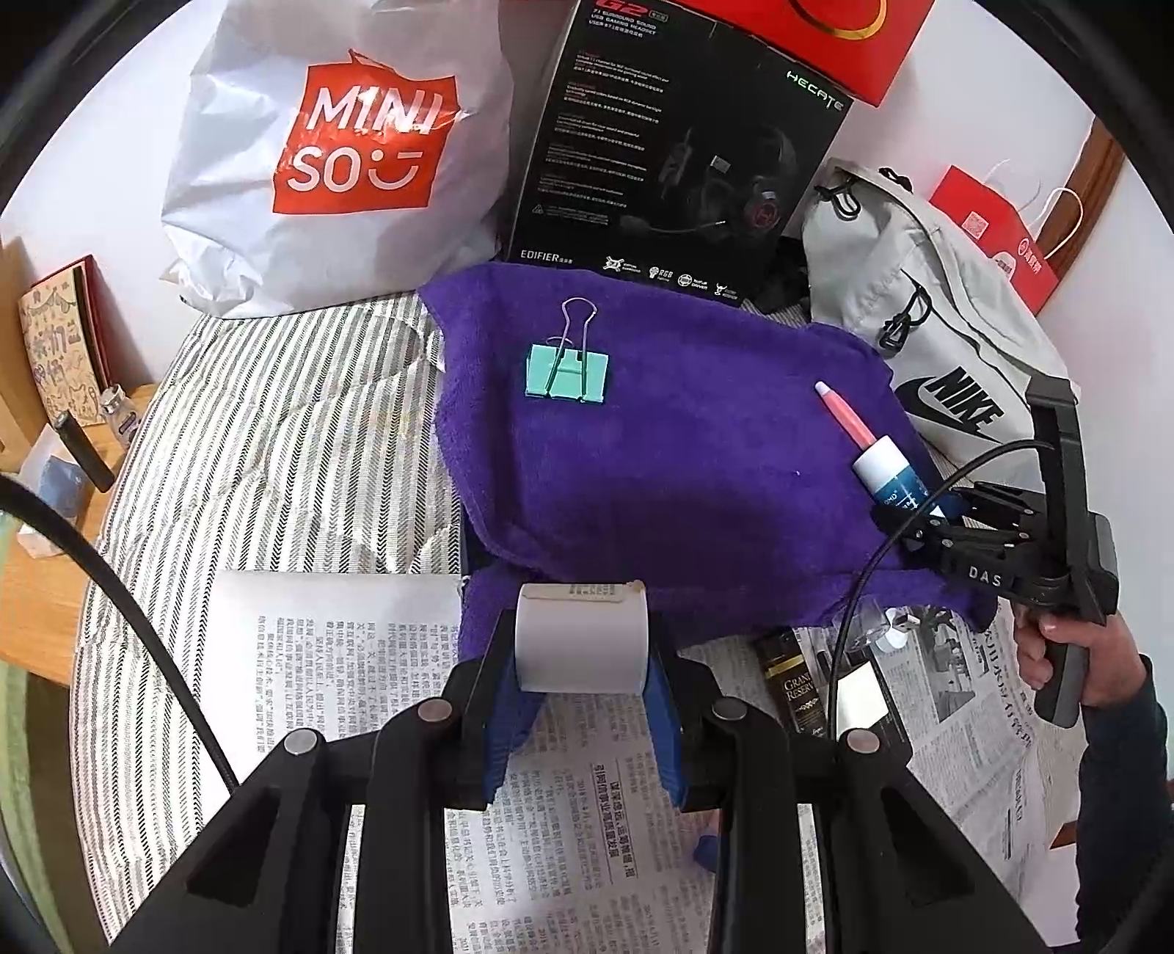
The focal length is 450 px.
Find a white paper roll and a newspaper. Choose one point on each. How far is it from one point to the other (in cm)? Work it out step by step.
White paper roll: pixel (580, 637), depth ≈ 10.0 cm
Newspaper: pixel (580, 853), depth ≈ 12.6 cm
Offset in the image plane ≈ 9.3 cm
Depth offset = 12.6 - 10.0 = 2.6 cm
Distance = √(offset in the image plane² + depth offset²) = √(9.3² + 2.6²) = 9.7 cm
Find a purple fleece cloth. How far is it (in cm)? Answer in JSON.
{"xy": [706, 481], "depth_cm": 22.7}
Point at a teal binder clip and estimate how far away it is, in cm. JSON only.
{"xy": [556, 372], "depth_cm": 22.4}
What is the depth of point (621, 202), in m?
0.263
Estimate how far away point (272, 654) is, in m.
0.131
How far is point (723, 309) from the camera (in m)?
0.278
